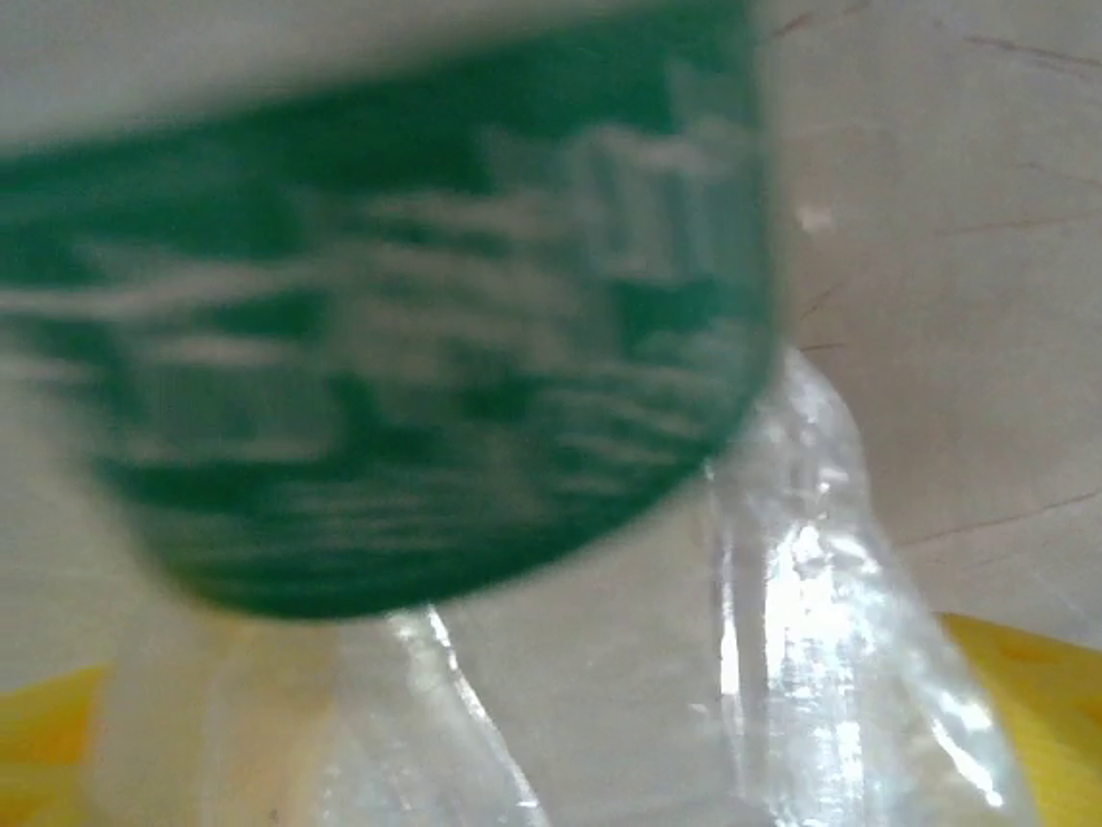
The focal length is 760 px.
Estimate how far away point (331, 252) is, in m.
0.07
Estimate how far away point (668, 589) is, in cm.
10.1
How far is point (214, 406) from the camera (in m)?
0.07
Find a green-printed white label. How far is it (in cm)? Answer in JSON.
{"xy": [387, 337], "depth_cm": 7.2}
